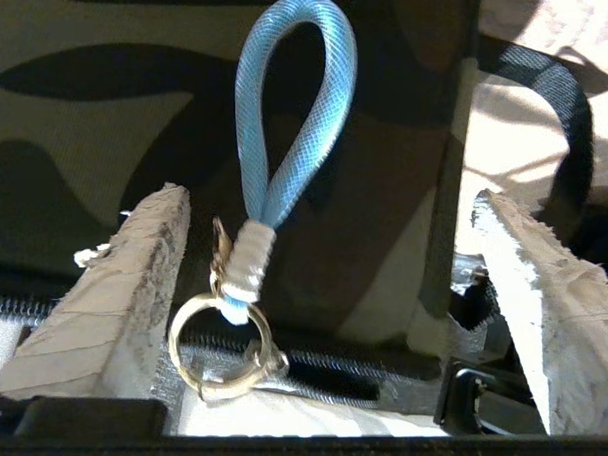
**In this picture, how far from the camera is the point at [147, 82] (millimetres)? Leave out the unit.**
130

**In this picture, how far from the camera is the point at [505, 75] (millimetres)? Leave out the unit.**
234

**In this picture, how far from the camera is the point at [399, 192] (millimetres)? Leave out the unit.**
150

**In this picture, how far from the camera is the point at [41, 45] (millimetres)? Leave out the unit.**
126

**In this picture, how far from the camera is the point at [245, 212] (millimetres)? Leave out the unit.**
136

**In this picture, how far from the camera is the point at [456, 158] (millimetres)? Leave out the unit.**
160

